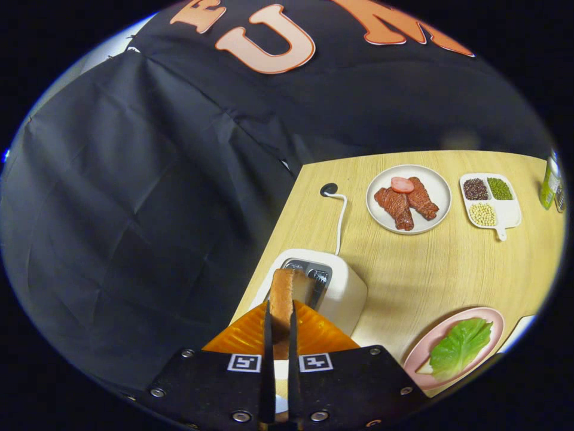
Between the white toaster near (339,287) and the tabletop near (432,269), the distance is 23.0cm.
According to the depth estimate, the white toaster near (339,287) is 21.5cm from the camera.
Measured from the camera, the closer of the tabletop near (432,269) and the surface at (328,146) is the tabletop near (432,269).
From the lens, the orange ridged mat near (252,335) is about 8.9cm away.
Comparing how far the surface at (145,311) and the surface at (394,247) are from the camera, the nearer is the surface at (394,247).
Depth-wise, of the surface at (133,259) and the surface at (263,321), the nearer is the surface at (263,321).
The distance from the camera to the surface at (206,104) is 69.1cm.
